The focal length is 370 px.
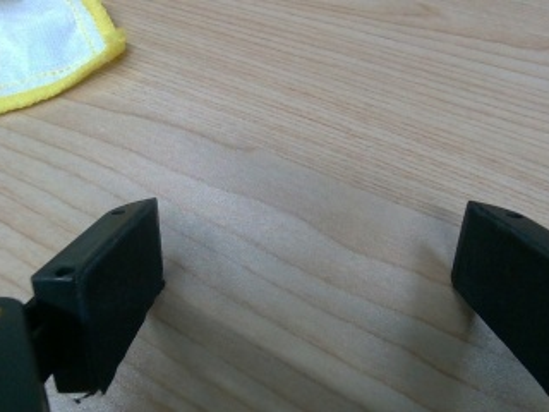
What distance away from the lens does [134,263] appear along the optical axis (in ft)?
0.247

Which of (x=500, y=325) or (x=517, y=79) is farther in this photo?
(x=517, y=79)

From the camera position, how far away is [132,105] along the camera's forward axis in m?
0.130

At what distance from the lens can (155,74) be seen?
137 mm

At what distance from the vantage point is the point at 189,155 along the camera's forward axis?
0.120 m

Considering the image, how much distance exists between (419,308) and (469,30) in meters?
0.116

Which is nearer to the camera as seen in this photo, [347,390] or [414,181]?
[347,390]

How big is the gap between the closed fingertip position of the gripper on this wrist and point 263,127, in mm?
37

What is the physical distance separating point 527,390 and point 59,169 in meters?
0.143

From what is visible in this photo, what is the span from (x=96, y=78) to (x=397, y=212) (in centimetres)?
11.6

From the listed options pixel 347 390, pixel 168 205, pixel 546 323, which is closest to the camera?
pixel 546 323

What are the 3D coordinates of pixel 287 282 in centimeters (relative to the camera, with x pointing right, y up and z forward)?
(0.3, -2.1, 10.1)

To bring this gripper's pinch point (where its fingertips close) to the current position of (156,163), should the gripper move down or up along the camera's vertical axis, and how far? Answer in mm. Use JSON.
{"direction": "up", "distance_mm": 20}

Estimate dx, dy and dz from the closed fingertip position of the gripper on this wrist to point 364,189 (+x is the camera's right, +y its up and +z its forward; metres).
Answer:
(0.020, 0.011, 0.002)

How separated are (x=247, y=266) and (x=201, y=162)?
0.125 ft

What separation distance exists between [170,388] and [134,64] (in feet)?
0.370

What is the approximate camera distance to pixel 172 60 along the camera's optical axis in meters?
0.140

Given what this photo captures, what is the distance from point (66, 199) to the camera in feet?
0.368

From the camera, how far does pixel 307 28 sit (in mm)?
149

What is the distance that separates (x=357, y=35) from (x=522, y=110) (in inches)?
2.59

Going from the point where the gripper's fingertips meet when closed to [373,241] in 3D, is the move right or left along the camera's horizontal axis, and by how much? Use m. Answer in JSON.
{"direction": "right", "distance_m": 0.020}

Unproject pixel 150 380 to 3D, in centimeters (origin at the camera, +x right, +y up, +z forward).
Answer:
(-3.0, -4.2, 8.9)

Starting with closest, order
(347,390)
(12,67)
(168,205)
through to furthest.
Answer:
(347,390)
(168,205)
(12,67)

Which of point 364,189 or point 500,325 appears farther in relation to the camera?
point 364,189

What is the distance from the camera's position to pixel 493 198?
11.3 cm

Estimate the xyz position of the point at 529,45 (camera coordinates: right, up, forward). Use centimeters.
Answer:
(9.9, 6.2, 14.4)

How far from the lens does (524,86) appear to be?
0.134 m
